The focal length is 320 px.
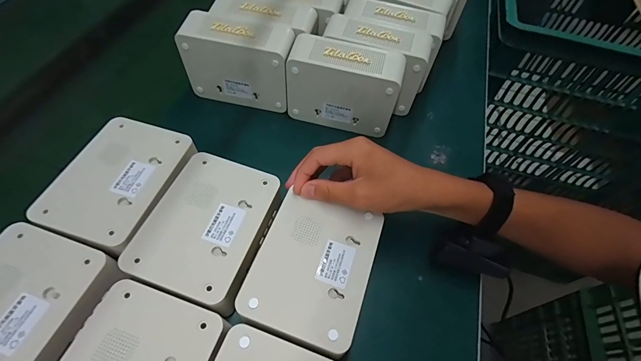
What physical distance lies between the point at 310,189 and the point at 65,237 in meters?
0.227

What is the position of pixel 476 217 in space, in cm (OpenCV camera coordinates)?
(15.5, 3.6, 31.7)

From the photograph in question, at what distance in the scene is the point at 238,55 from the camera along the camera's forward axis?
1.278 feet

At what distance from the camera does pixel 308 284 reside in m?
0.283

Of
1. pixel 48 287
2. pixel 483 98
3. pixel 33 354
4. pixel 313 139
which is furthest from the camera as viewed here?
pixel 483 98

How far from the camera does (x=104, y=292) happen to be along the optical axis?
268 millimetres

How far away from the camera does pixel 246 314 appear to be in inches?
10.44

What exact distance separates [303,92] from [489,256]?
28.6 cm

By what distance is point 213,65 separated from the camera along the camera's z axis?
0.412 metres

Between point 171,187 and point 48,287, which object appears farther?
point 171,187

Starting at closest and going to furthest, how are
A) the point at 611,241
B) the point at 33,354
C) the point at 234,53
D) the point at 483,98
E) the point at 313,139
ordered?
1. the point at 33,354
2. the point at 611,241
3. the point at 234,53
4. the point at 313,139
5. the point at 483,98

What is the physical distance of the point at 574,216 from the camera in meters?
0.314

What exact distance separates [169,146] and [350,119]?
0.742 feet

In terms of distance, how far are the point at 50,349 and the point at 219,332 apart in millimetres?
125

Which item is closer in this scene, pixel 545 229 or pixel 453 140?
pixel 545 229

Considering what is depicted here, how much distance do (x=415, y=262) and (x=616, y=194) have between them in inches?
32.71

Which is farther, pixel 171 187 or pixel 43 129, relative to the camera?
pixel 43 129

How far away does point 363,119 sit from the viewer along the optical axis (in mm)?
427

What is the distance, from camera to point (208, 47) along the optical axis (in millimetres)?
388

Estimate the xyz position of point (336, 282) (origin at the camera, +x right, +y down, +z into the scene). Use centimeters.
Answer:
(1.5, 9.1, 28.6)

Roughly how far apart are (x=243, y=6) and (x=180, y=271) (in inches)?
13.22

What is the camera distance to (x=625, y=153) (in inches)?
25.14

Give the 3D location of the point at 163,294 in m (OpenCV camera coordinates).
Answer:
(-0.134, 0.097, 0.271)
